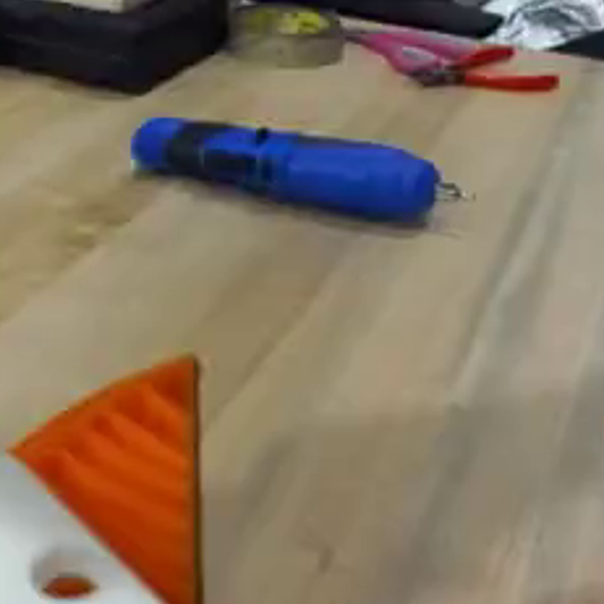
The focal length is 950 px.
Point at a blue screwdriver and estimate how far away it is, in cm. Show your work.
Pixel: (354, 176)
Edge pixels: (132, 141), (459, 195)
Apparent span = √((459 − 132)² + (195 − 141)²) = 331 px
Real span ≈ 22.7 cm
Depth = focal length × real span ÷ apparent span = 950 × 22.7 ÷ 331 = 65.2 cm
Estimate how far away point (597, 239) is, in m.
0.601
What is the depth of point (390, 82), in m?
0.831
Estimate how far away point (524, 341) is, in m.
0.506
